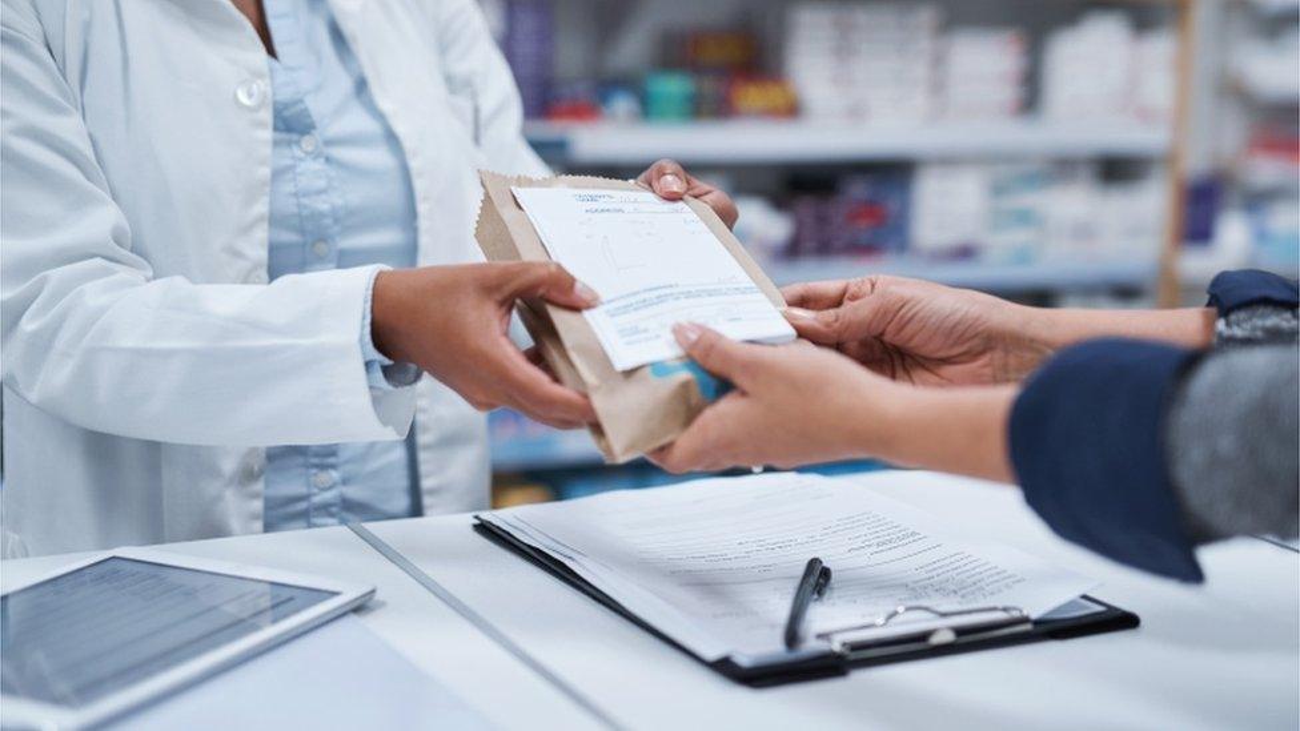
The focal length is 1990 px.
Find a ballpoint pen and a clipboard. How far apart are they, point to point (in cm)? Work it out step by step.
Ballpoint pen: at (805, 598), depth ≈ 107.7 cm
Clipboard: at (847, 638), depth ≈ 105.5 cm
Offset in the image plane ≈ 2.8 cm
Depth offset = 107.7 - 105.5 = 2.2 cm
Straight-line distance = √(offset in the image plane² + depth offset²) = √(2.8² + 2.2²) = 3.6 cm
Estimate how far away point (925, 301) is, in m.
1.303
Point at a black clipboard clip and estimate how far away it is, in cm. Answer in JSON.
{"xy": [929, 634], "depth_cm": 106.5}
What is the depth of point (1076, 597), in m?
1.132
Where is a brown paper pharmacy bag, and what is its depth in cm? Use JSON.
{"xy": [578, 345], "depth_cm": 111.6}
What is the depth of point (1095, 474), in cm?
94.5
